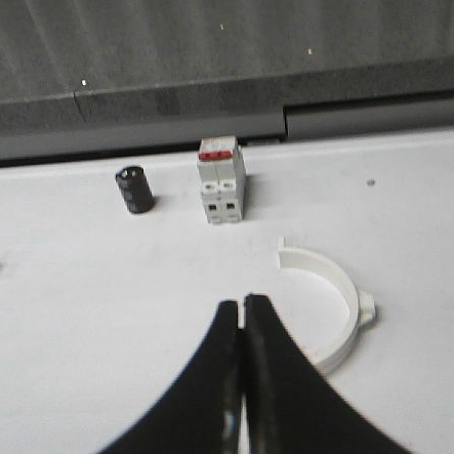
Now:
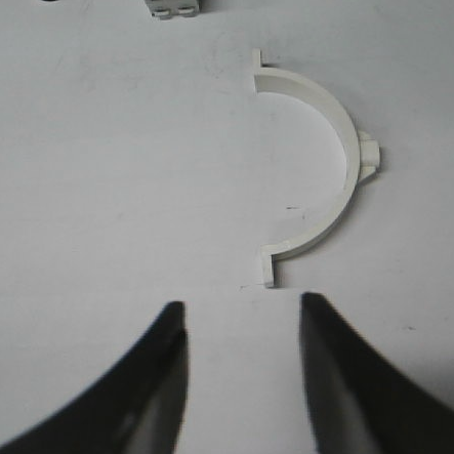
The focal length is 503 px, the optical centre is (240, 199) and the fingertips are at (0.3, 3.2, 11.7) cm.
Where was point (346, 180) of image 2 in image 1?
[348, 321]
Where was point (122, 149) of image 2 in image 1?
[175, 305]
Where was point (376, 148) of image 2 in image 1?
[371, 300]
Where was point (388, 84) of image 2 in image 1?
[381, 263]
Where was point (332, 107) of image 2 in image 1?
[336, 272]
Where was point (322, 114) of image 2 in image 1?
[330, 282]
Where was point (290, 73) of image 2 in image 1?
[305, 250]
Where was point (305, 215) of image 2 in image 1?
[317, 352]
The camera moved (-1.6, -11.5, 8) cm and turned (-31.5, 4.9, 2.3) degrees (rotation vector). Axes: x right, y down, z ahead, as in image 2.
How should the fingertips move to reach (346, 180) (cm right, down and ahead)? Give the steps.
In image 1: (348, 321)
Lens distortion: small
Without the rotation = (348, 321) rotated by (31.5, -4.9, -2.3) degrees = (304, 33)
Disparity in y = 33 - 180 = -147 px
Pixels from centre = 33 - 199 = -166 px
Depth = (focal length · move down - pixels from centre · move ahead) / disparity = (503 · (-11.5) - (-166) · 8) / (-147) = (-5784.5 - (-1328)) / (-147) = -4456.5 / (-147) = 30.3 cm
Right of the camera = (x - centre x) · depth / focal length = (346 - 240) · 30.3 / 503 = 6.4 cm
Down from the camera = (y - centre y) · depth / focal length = (180 - 199) · 30.3 / 503 = -1.1 cm
From the fingertips = (right, down, depth) - fingertips = (6.4, -1.1, 30.3) - (0.3, 3.2, 11.7) = (6.1, -4.3, 18.6) cm
Between the fingers? no
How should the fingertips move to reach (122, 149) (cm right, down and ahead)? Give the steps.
In image 1: (175, 305)
Lens distortion: small
Without the rotation = (175, 305) rotated by (31.5, -4.9, -2.3) degrees = (125, 23)
Disparity in y = 23 - 149 = -126 px
Pixels from centre = 23 - 199 = -176 px
Depth = (focal length · move down - pixels from centre · move ahead) / disparity = (503 · (-11.5) - (-176) · 8) / (-126) = (-5784.5 - (-1408)) / (-126) = -4376.5 / (-126) = 34.7 cm
Right of the camera = (x - centre x) · depth / focal length = (122 - 240) · 34.7 / 503 = -8.1 cm
Down from the camera = (y - centre y) · depth / focal length = (149 - 199) · 34.7 / 503 = -3.4 cm
From the fingertips = (right, down, depth) - fingertips = (-8.1, -3.4, 34.7) - (0.3, 3.2, 11.7) = (-8.4, -6.6, 23.0) cm
Between the fingers? no
